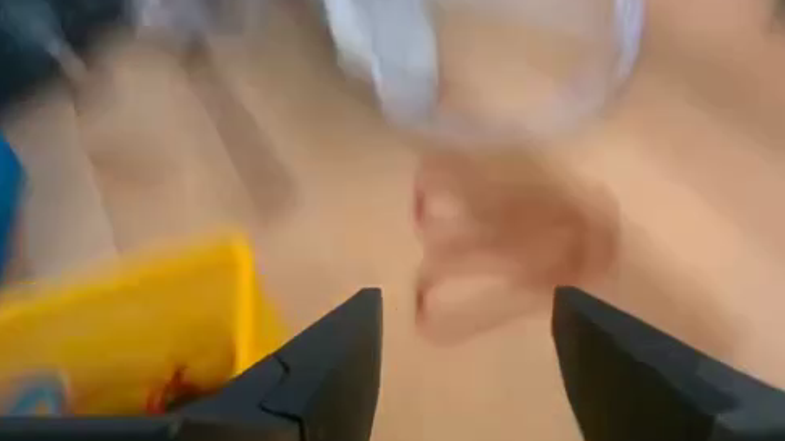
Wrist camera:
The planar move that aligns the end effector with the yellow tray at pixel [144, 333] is 4 inches left and 2 inches down.
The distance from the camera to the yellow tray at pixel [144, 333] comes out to 7 inches.
